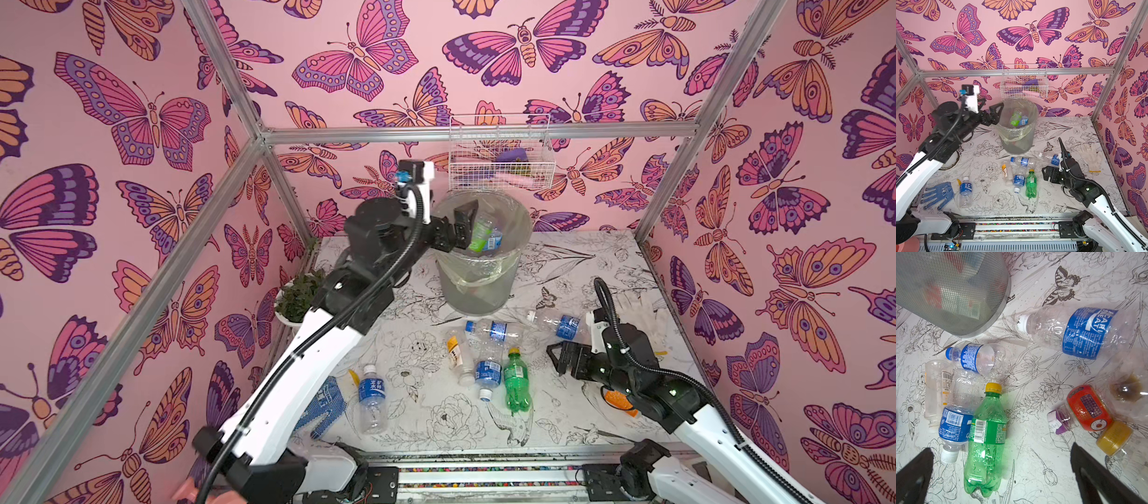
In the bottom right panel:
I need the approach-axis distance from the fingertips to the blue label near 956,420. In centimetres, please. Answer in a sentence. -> The forward distance from the fingertips along the gripper's axis to the blue label near 956,420 is 12.7 centimetres.
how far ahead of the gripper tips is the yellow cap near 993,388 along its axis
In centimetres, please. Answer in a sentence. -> The axial distance from the jaws to the yellow cap near 993,388 is 15.5 centimetres.
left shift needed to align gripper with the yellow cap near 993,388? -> Yes
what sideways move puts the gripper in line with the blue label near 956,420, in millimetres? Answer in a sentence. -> The lateral shift required before the jaws line up with the blue label near 956,420 is 80 millimetres to the left.
